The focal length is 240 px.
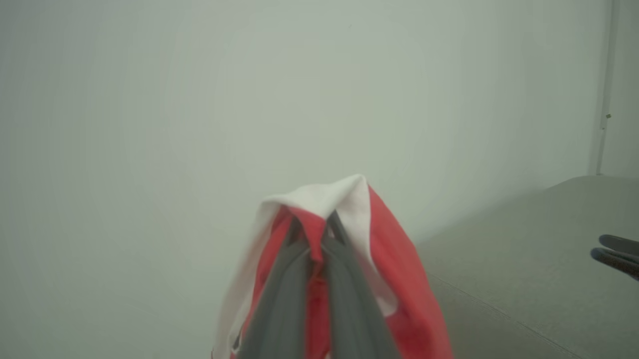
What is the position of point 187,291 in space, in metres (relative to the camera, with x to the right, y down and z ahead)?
(-0.308, 0.239, 0.556)

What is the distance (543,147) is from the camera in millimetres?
1075

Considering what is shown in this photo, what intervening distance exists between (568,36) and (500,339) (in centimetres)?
127.1

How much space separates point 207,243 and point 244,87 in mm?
357

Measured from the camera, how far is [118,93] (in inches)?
16.73

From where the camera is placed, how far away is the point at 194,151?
49.9 cm

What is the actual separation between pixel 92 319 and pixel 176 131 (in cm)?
43.7

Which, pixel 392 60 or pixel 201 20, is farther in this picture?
pixel 392 60

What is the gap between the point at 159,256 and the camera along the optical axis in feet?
1.688

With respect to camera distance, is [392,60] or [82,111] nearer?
[82,111]

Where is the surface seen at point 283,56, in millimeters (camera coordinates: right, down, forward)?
(-81, -291, 528)

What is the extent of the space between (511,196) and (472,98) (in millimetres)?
539

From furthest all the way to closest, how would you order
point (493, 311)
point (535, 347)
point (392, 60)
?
point (392, 60), point (493, 311), point (535, 347)

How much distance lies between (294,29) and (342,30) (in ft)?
0.391

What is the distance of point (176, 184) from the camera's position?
1.636ft

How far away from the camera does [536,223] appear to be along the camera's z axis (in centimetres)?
62.2

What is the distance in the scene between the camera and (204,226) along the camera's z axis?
54.1cm

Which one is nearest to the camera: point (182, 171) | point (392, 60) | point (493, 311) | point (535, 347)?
point (535, 347)

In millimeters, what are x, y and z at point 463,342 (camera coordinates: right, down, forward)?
(272, 293, 451)

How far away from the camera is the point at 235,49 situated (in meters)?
0.488

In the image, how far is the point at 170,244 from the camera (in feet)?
1.702

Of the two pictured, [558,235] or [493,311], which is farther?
[558,235]

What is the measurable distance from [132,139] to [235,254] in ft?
1.056
